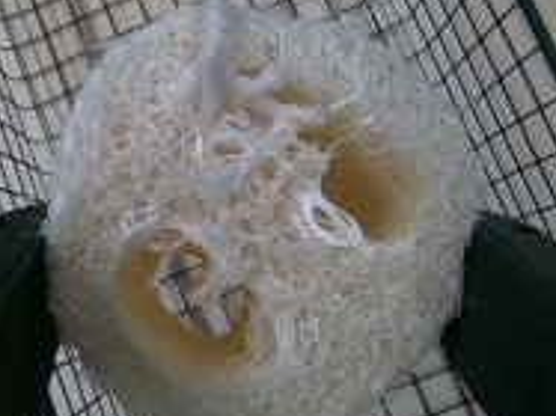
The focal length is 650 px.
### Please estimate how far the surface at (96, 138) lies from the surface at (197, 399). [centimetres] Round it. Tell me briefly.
Somewhere around 3 centimetres.

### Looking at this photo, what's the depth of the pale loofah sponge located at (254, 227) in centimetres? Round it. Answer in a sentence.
It's roughly 7 centimetres from the lens.

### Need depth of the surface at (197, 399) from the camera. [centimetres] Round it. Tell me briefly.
Roughly 8 centimetres.

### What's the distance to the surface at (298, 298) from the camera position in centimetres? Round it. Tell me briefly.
Roughly 7 centimetres.

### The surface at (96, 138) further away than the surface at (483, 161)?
no

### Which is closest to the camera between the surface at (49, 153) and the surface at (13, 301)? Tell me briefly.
Closer: the surface at (13, 301)

